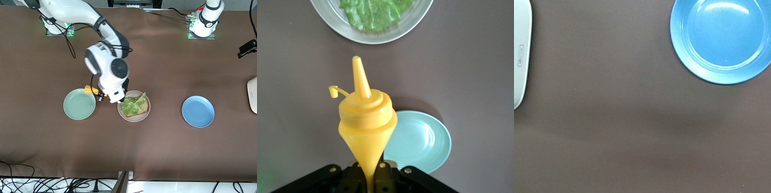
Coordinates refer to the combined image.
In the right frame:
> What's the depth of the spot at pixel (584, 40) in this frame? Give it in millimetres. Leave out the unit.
606
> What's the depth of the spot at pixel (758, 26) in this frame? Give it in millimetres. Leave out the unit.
548
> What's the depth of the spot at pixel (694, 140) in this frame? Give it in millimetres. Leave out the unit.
614
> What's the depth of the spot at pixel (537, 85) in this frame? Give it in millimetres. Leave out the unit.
634
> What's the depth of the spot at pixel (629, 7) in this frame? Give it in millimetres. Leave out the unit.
584
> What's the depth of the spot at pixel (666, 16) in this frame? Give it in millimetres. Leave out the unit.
578
